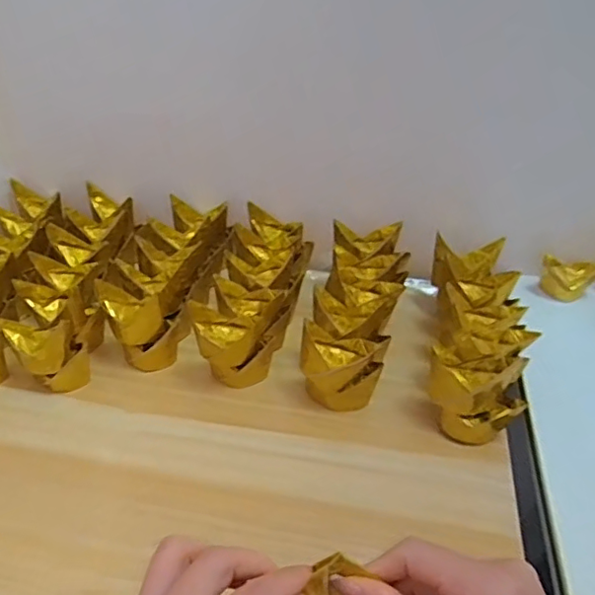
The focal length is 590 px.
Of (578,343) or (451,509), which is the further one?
(578,343)

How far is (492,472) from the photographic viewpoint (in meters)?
0.420

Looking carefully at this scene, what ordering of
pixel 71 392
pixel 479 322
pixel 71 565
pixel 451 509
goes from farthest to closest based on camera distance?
pixel 479 322, pixel 71 392, pixel 451 509, pixel 71 565

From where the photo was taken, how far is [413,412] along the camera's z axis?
453 millimetres

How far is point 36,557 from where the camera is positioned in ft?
1.093

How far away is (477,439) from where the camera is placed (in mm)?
429

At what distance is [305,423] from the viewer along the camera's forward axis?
1.446ft

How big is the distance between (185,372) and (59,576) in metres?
0.185

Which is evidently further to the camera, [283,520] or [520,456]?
[520,456]

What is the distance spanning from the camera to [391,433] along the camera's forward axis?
0.437 meters

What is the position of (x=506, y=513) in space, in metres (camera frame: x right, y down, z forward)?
(0.134, 0.142, 0.394)

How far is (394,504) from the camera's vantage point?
385mm

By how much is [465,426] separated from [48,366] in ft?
1.010

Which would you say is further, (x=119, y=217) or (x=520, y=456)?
(x=119, y=217)

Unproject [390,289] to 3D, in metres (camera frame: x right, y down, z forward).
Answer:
(0.070, -0.004, 0.482)

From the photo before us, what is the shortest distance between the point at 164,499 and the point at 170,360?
0.128m

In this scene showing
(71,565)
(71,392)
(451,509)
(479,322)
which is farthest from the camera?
(479,322)

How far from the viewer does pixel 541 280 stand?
1.861 ft

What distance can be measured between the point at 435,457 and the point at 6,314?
0.355 meters

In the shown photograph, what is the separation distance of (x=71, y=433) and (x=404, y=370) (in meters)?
0.264

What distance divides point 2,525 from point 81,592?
0.072 meters

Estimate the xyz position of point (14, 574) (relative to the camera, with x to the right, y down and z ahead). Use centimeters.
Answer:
(-17.2, 16.9, 32.2)

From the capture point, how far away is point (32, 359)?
1.367 feet
